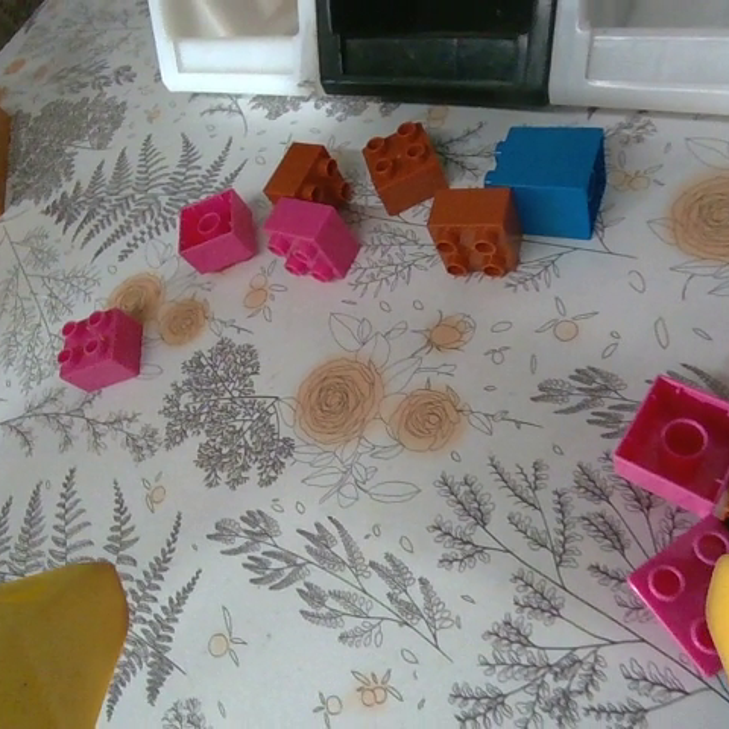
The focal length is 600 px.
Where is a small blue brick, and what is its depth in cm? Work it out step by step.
Position in the image: (552, 166)
Edges: (544, 235), (546, 128)
Size in the image = sqrt((546 - 544)^2 + (235 - 128)^2) = 107 px
Actual size ≈ 4.2 cm
Distance = focal length * actual size / size in the image = 600 * 4.2 / 107 = 23.6 cm
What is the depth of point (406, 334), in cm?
25.6
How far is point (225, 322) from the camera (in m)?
0.294
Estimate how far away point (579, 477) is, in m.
0.206
